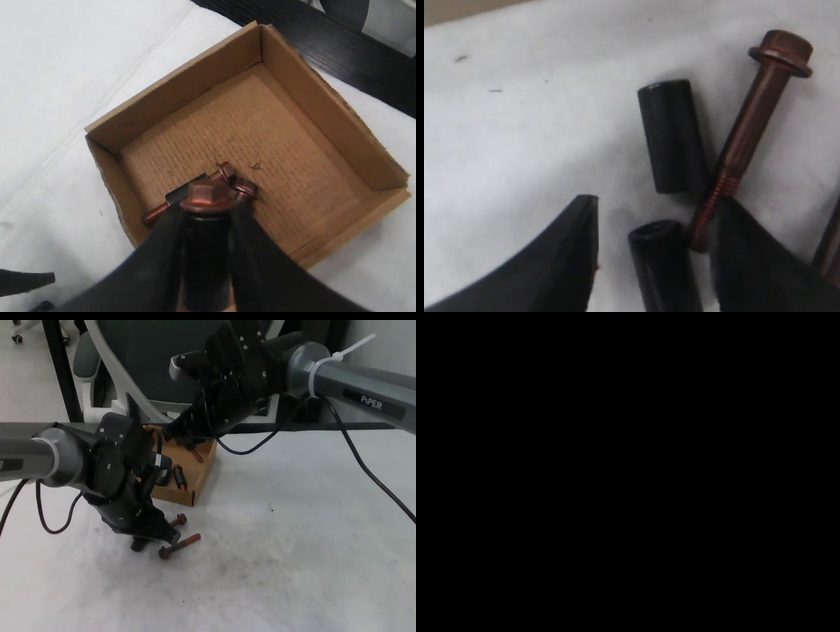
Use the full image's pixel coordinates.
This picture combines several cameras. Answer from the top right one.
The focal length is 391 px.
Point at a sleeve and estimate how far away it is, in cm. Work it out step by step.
Position in the image: (664, 270)
Opposite edges: (639, 284), (692, 270)
Size in the image = √((692 - 639)² + (284 - 270)²) = 55 px
True size ≈ 1.7 cm
Depth = focal length × true size / size in the image = 391 × 1.7 / 55 = 12.1 cm
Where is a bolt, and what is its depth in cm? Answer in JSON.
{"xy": [751, 127], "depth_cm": 12.4}
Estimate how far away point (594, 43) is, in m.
0.137
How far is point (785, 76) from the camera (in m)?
0.123
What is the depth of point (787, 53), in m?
0.119
